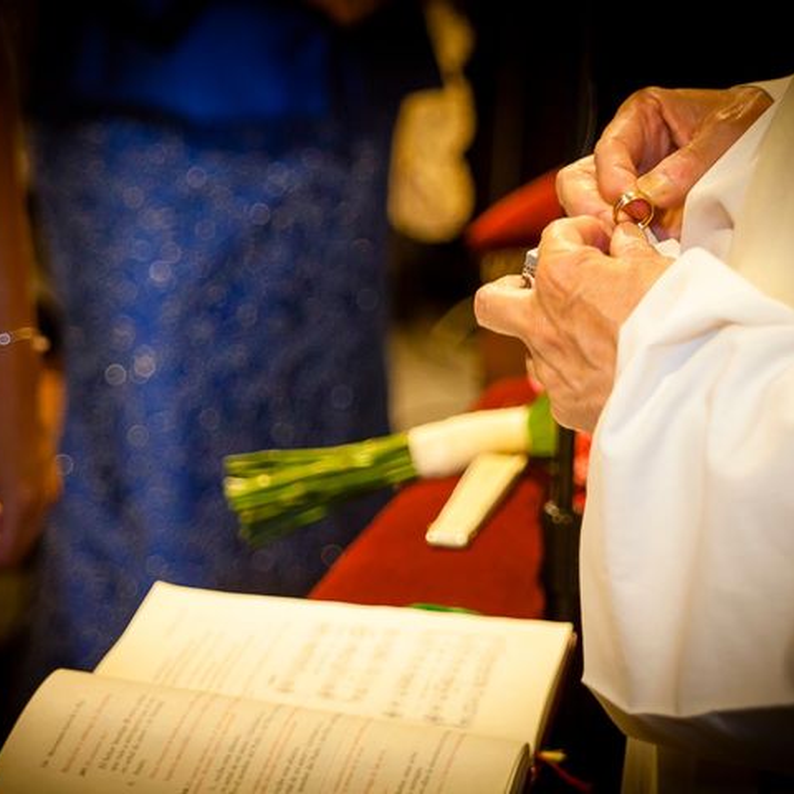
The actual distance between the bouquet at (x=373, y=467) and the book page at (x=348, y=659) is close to 25.4 centimeters.
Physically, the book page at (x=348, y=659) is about 22.8 centimeters in length.
